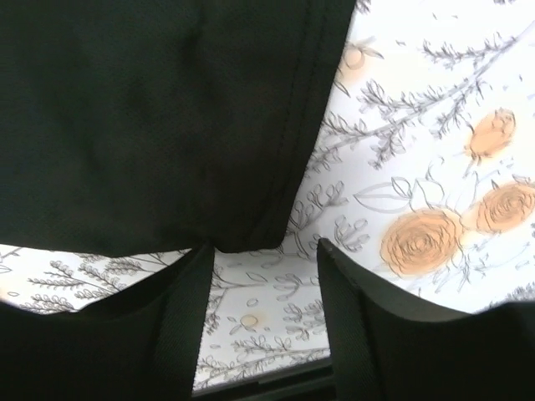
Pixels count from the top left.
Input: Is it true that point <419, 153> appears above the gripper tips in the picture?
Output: Yes.
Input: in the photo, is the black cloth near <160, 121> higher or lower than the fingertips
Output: The black cloth near <160, 121> is higher in the photo.
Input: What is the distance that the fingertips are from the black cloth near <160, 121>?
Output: Around 0.069 m, I'd say.
